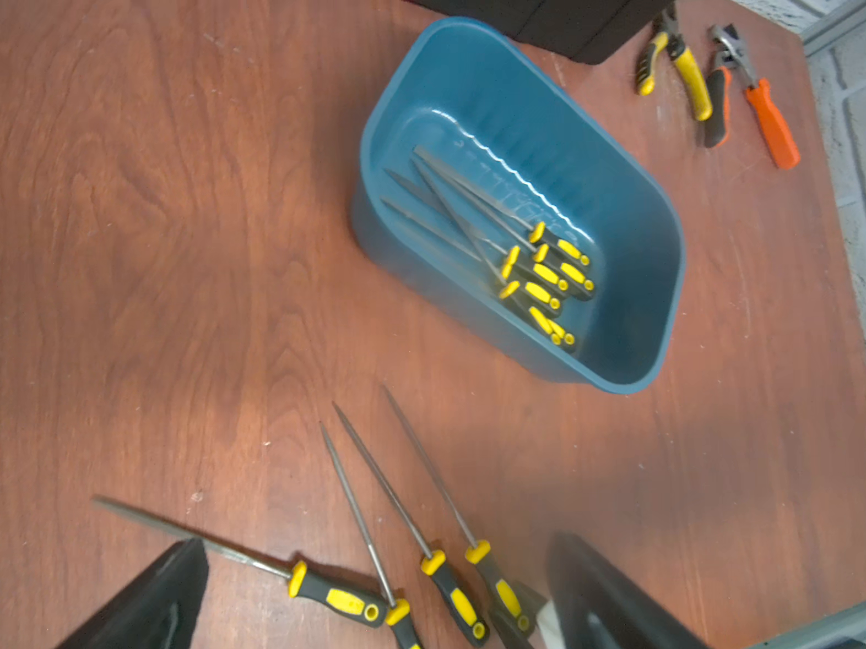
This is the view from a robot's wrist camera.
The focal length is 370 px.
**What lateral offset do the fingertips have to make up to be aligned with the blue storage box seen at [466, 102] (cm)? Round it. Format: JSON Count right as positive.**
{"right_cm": 7}

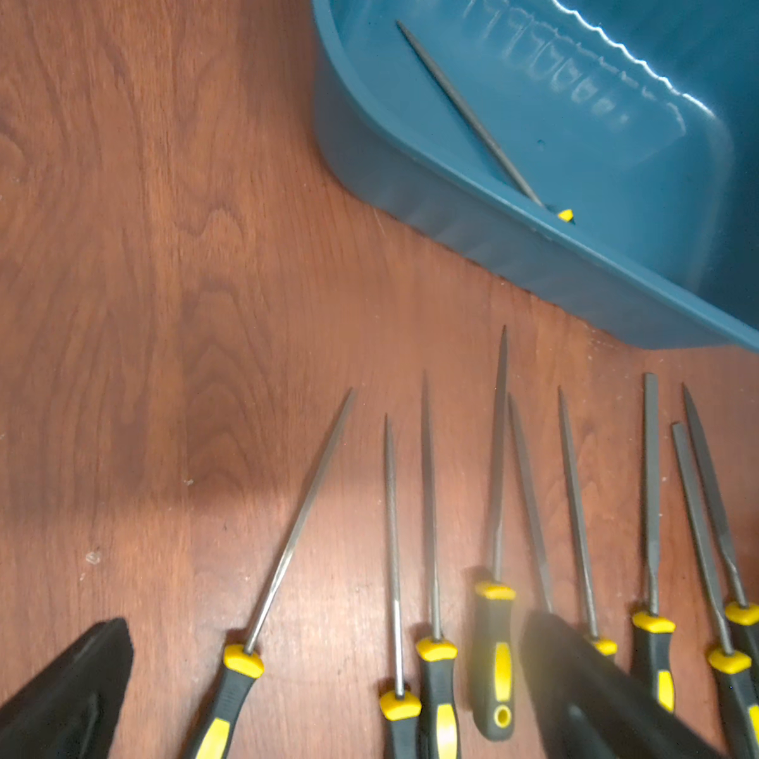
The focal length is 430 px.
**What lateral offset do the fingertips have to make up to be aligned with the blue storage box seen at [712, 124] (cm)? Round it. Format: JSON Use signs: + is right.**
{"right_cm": 21}

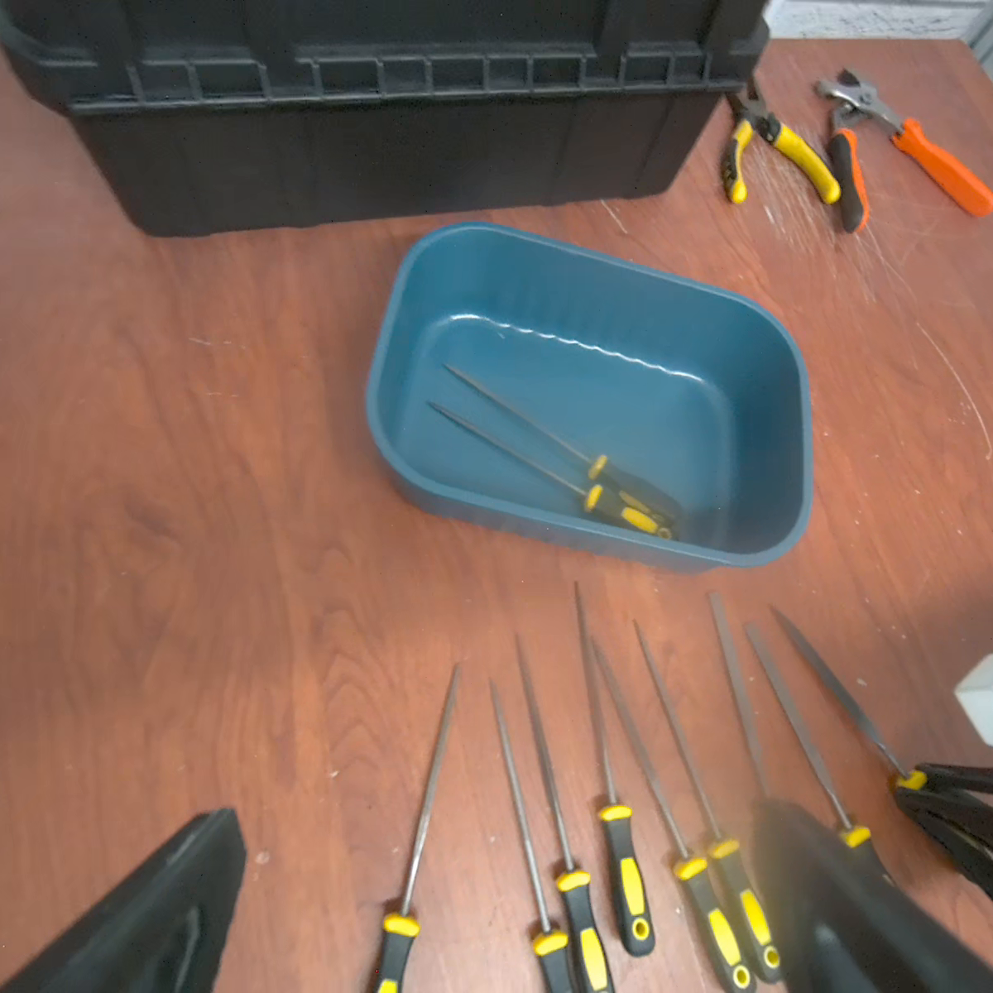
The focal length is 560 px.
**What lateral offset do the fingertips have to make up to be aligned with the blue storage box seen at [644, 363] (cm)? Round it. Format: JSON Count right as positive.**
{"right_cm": 10}

